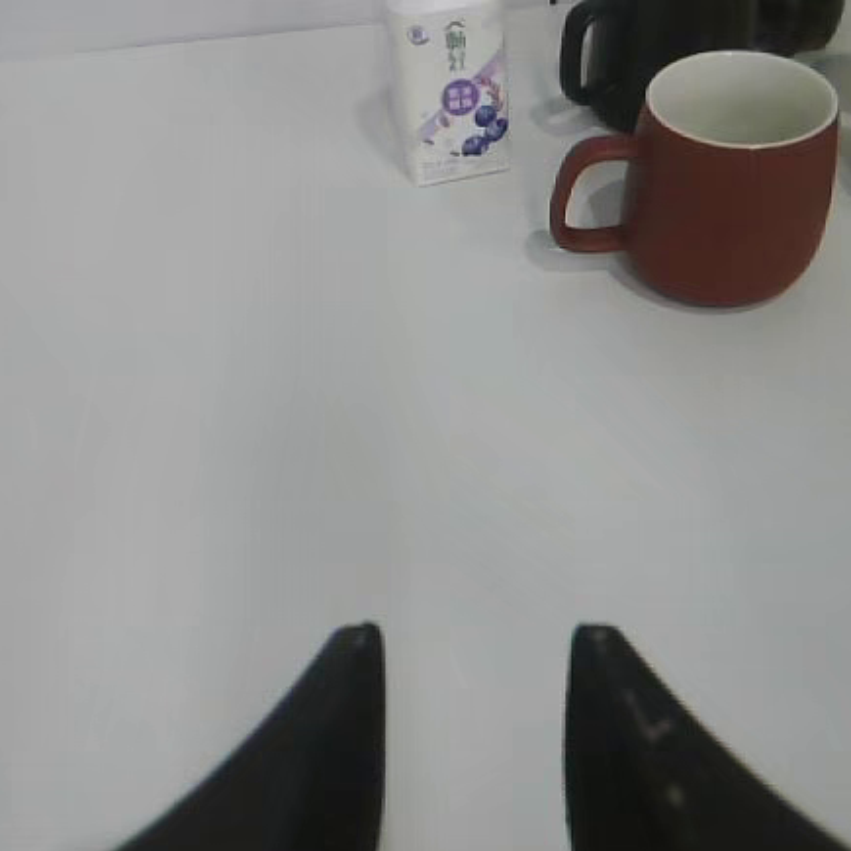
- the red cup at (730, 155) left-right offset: 11 cm right
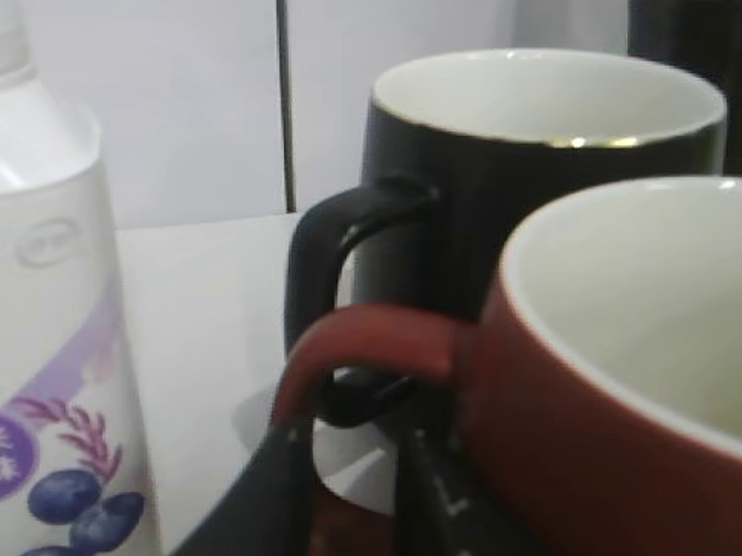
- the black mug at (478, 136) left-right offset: 3 cm right
